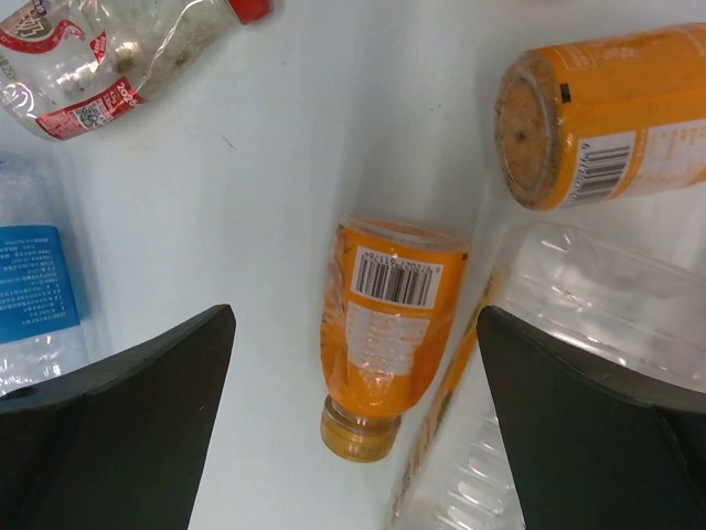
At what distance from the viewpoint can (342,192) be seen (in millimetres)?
239

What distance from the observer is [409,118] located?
0.228 meters

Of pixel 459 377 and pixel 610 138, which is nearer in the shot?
pixel 610 138

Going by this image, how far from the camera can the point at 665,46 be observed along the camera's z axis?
146 millimetres

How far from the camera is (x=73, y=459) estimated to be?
68 mm

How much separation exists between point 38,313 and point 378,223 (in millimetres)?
202

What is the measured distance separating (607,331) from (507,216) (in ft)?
0.286

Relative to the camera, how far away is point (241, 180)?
0.253 m

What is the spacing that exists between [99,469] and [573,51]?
0.595ft

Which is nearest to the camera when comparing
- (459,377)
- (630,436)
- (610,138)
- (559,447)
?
(630,436)

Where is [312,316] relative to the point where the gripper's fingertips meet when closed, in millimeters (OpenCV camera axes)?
(-25, 11, 100)

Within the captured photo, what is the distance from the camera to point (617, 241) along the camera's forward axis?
0.693ft

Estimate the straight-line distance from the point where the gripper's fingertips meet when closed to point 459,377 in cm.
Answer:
5.0

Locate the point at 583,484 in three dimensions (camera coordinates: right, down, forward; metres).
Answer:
(0.043, 0.041, 0.081)

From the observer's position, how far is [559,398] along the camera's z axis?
90 millimetres

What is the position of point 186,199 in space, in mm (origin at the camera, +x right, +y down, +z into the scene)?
(-104, -42, 261)

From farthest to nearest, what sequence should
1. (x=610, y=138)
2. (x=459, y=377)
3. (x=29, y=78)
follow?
(x=29, y=78)
(x=459, y=377)
(x=610, y=138)

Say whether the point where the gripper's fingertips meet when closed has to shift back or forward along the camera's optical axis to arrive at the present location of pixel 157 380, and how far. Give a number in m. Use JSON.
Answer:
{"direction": "back", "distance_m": 0.055}

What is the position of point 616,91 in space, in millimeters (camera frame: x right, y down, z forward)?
(86, -59, 142)

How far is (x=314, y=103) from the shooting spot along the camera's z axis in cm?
23.9

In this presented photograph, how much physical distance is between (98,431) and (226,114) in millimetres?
215

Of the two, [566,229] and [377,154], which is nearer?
[566,229]

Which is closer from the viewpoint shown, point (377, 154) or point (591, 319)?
point (591, 319)

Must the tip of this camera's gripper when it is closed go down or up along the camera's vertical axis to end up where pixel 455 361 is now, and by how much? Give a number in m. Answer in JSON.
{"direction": "down", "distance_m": 0.020}

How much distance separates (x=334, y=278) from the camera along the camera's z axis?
197mm

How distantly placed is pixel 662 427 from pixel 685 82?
0.136m

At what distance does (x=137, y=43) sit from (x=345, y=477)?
0.874 feet
